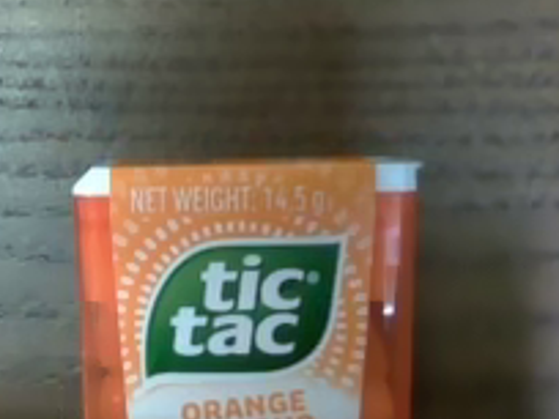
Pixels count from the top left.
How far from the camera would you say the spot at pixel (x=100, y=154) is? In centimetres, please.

Around 10.6 cm.

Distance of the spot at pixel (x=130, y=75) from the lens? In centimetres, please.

Around 10.6 cm.

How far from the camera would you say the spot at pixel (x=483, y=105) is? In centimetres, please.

Around 11.2 cm.

